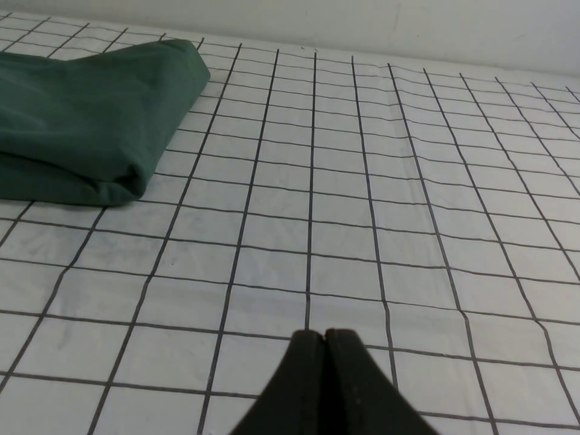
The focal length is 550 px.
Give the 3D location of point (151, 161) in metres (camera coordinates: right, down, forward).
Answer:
(-0.099, -0.040, 0.399)

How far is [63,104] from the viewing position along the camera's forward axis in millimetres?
441

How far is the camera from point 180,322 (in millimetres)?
308

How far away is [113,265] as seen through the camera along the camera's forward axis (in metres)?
0.342

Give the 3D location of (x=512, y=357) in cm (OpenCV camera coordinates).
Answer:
(12.8, 8.1, 31.2)

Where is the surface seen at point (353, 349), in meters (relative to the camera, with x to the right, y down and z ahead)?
(0.012, 0.025, 0.103)

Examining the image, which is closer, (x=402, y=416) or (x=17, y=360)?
(x=402, y=416)

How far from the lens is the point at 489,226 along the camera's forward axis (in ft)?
1.390

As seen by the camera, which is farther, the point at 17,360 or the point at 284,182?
the point at 284,182

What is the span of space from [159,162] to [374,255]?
0.196 metres

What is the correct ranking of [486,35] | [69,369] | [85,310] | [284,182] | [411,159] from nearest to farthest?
[69,369]
[85,310]
[284,182]
[411,159]
[486,35]

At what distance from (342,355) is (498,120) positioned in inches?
22.37

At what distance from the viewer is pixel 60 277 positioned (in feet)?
1.068

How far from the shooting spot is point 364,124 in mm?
559

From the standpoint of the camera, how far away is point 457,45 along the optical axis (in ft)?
2.428

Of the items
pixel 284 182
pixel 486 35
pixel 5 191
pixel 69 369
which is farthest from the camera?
pixel 486 35

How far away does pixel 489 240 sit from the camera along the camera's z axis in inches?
16.10

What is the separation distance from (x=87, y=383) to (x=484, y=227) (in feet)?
0.989

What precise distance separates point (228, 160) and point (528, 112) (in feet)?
1.227

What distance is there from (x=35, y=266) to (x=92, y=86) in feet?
0.654

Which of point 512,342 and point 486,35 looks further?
point 486,35

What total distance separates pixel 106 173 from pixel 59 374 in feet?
0.488

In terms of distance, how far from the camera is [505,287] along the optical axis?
14.30 inches
